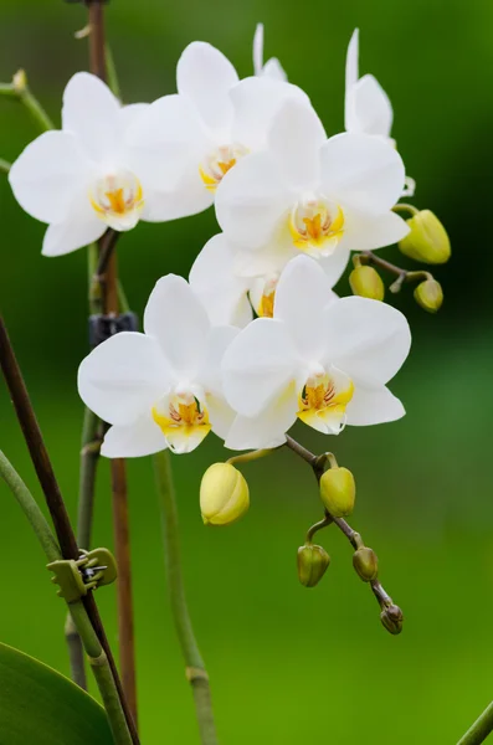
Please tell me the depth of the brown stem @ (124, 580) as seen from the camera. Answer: Approximately 872mm.
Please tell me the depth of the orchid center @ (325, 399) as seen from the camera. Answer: Approximately 680mm.
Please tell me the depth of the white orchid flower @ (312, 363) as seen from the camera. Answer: Approximately 681mm.
